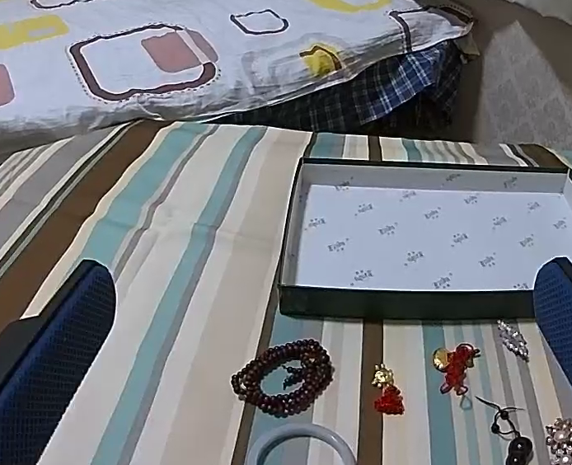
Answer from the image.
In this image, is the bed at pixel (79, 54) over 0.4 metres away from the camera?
yes
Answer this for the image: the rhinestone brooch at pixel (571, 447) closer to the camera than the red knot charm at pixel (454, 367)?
yes
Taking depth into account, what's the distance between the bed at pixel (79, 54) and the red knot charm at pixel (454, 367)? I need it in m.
Approximately 0.792 metres.
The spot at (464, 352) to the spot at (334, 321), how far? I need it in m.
Roughly 0.111 metres in a straight line.
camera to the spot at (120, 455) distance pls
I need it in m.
0.319 metres or so.
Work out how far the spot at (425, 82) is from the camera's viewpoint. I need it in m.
1.026 metres from the camera.
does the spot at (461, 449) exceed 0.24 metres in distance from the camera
yes
